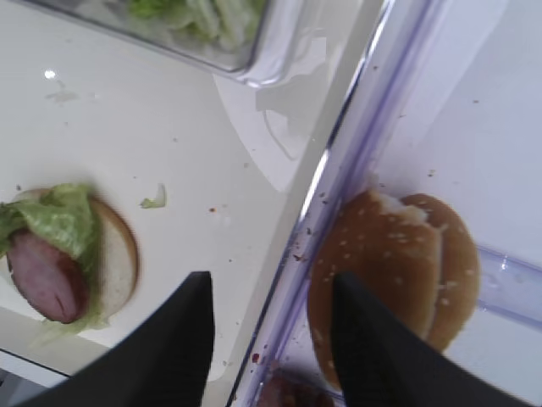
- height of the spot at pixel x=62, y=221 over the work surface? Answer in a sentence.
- Measured up from the work surface, the spot at pixel x=62, y=221 is at 0.034 meters.
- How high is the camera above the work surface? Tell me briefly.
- The camera is 0.206 meters above the work surface.
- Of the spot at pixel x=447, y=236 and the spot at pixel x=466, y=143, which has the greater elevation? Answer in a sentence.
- Of the spot at pixel x=447, y=236 and the spot at pixel x=466, y=143, the spot at pixel x=447, y=236 is higher.
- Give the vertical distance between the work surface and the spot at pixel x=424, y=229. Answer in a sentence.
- Relative to the work surface, the height of the spot at pixel x=424, y=229 is 0.069 meters.
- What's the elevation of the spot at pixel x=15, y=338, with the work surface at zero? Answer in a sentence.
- The spot at pixel x=15, y=338 is 0.015 meters above the work surface.
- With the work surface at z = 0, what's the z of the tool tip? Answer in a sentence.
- The tool tip's height over the work surface is 0.110 meters.
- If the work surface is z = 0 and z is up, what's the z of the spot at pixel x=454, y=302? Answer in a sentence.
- Measured up from the work surface, the spot at pixel x=454, y=302 is at 0.073 meters.
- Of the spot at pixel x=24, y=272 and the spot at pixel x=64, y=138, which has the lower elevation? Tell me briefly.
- The one that's lower is the spot at pixel x=64, y=138.
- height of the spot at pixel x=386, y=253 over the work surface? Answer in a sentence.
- Measured up from the work surface, the spot at pixel x=386, y=253 is at 0.073 meters.
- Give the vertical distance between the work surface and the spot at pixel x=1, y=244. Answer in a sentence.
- Measured up from the work surface, the spot at pixel x=1, y=244 is at 0.034 meters.
